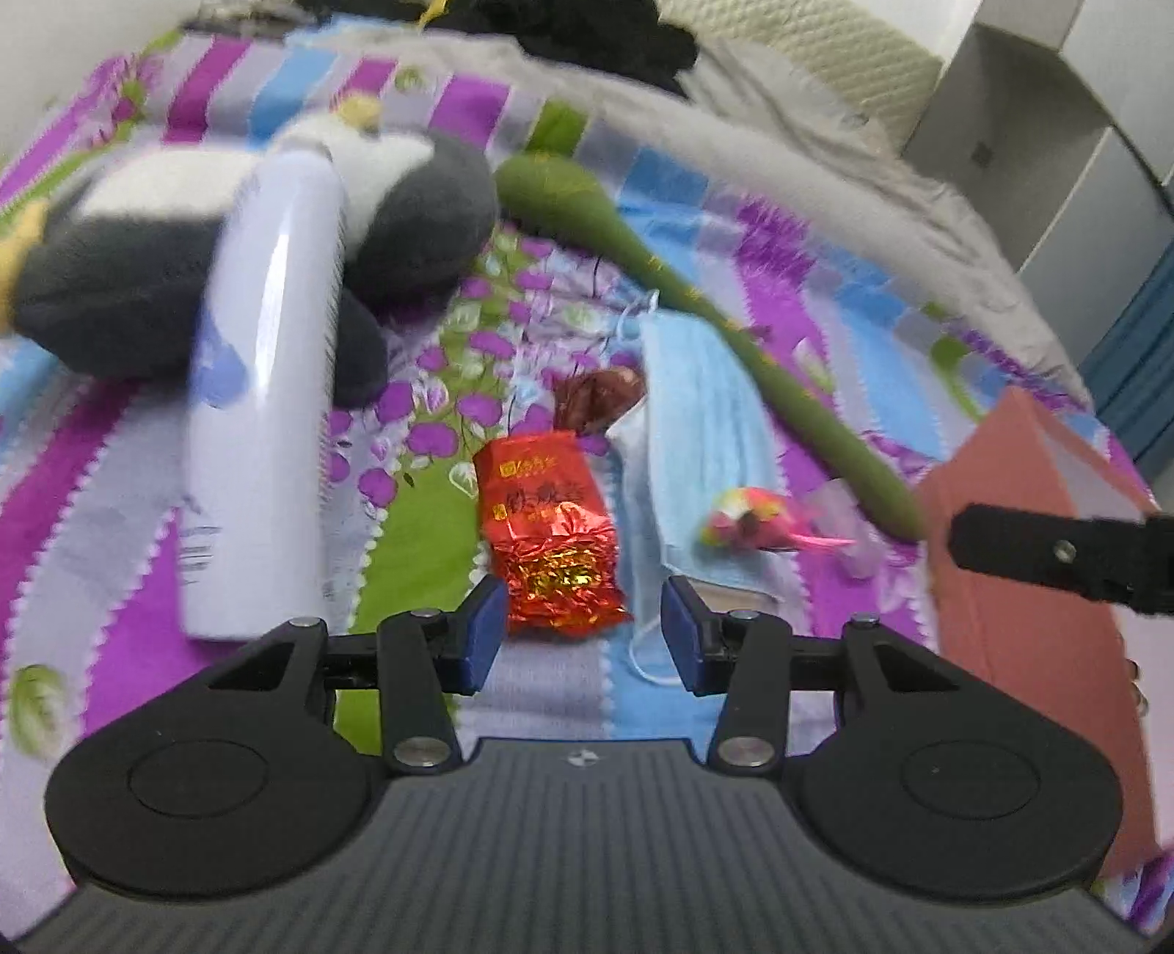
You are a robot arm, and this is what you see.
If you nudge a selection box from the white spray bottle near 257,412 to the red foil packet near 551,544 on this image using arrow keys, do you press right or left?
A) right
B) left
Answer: A)
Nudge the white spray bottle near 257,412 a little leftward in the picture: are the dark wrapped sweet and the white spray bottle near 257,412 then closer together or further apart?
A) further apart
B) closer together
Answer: A)
